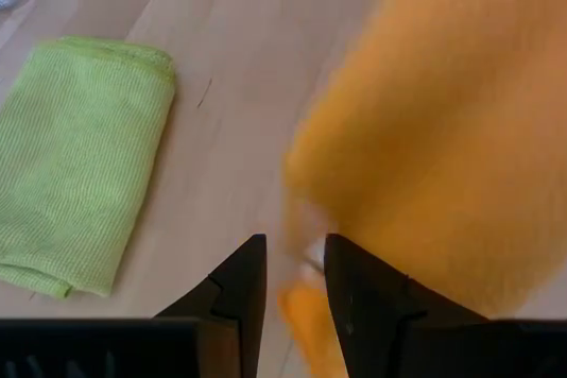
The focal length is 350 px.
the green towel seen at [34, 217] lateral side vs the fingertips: Left
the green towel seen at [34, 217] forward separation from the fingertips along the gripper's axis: 8.0 centimetres
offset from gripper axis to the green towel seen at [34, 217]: Left: 14.0 centimetres, down: 2.3 centimetres
